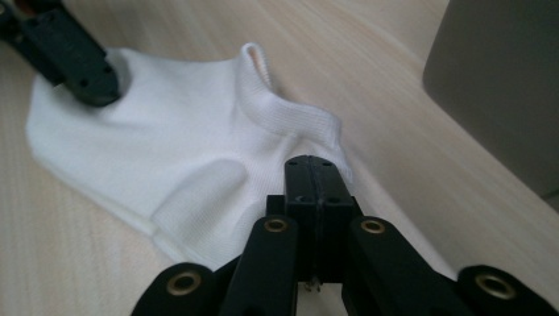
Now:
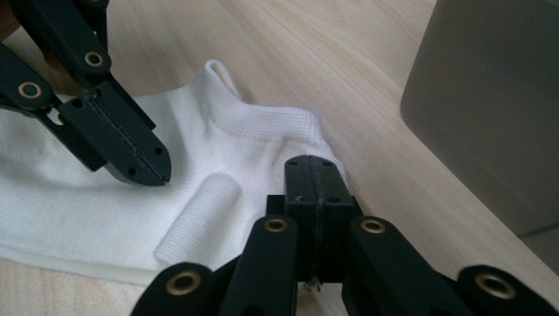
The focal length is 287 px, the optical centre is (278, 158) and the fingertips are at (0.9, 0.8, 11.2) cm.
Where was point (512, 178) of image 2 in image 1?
[537, 138]
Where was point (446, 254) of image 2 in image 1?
[470, 216]
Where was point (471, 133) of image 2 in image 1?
[495, 97]
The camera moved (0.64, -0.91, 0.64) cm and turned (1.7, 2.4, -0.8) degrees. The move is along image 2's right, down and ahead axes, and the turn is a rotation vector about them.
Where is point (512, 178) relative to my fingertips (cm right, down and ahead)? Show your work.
Match in image 1: (537, 138)
Lens distortion: small
Without the rotation = (537, 138) rotated by (-1.7, -2.4, 0.8) degrees = (516, 151)
Disparity in y = 151 - 178 = -27 px
Pixels from centre = 151 - 158 = -7 px
Depth = (focal length * move down - pixels from centre * move ahead) / disparity = (287 * (-0.91) - (-7) * 0.64) / (-27) = (-261.17 - (-4.48)) / (-27) = -256.69 / (-27) = 9.5 cm
Right of the camera = (x - centre x) * depth / focal length = (512 - 278) * 9.5 / 287 = 7.7 cm
Down from the camera = (y - centre y) * depth / focal length = (178 - 158) * 9.5 / 287 = 0.7 cm
From the fingertips = (right, down, depth) - fingertips = (7.7, 0.7, 9.5) - (0.9, 0.8, 11.2) = (6.8, -0.1, -1.7) cm
Between the fingers? no
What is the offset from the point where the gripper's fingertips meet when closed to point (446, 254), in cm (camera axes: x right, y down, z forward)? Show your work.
Match in image 1: (470, 216)
Lens distortion: small
Without the rotation = (470, 216) rotated by (-1.7, -2.4, 0.8) degrees = (453, 226)
Disparity in y = 226 - 254 = -28 px
Pixels from centre = 226 - 158 = 68 px
Depth = (focal length * move down - pixels from centre * move ahead) / disparity = (287 * (-0.91) - 68 * 0.64) / (-28) = (-261.17 - 43.52) / (-28) = -304.69 / (-28) = 10.9 cm
Right of the camera = (x - centre x) * depth / focal length = (446 - 278) * 10.9 / 287 = 6.4 cm
Down from the camera = (y - centre y) * depth / focal length = (254 - 158) * 10.9 / 287 = 3.6 cm
From the fingertips = (right, down, depth) - fingertips = (6.4, 3.6, 10.9) - (0.9, 0.8, 11.2) = (5.5, 2.8, -0.3) cm
Between the fingers? no
